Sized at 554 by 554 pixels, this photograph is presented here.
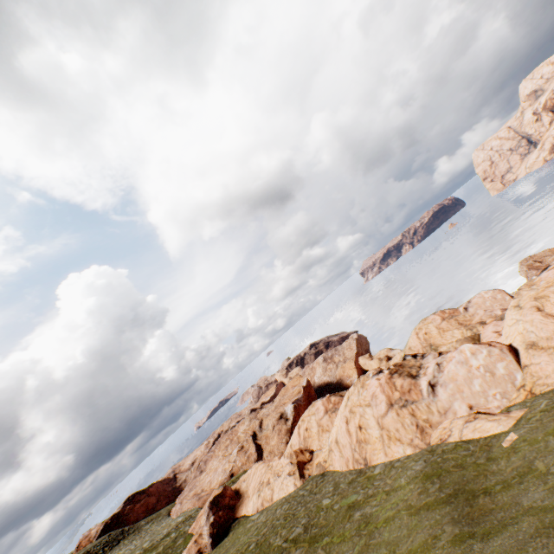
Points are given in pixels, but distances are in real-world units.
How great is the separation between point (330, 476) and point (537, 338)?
2055cm

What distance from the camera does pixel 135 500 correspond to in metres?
67.1

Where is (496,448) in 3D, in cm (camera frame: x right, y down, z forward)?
(1212, 949, 1530)

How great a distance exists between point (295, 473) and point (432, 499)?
776 inches

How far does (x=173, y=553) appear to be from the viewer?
103 ft

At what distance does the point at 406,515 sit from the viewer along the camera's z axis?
13.9 metres

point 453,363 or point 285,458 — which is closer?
point 453,363

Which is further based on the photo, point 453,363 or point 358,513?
point 453,363

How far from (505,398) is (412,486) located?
9.80 m

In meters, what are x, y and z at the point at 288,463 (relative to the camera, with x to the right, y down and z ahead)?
(1.32, 21.14, 31.39)

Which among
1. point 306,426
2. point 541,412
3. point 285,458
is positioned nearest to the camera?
point 541,412

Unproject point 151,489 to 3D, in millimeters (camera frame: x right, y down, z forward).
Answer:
(-31948, 54279, 70750)

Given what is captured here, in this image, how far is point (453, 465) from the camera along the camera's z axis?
52.6 feet

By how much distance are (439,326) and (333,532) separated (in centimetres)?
3810

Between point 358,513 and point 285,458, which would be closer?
point 358,513

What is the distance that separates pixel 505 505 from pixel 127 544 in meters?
62.5

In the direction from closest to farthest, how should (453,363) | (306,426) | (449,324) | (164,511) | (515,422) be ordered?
(515,422)
(453,363)
(306,426)
(449,324)
(164,511)

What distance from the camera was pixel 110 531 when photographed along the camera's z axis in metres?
59.7

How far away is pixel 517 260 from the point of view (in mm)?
67375

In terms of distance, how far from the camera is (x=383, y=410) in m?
24.3

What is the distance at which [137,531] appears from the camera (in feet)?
171

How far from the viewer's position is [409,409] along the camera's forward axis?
23094 millimetres

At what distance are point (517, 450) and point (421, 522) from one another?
6.13 metres
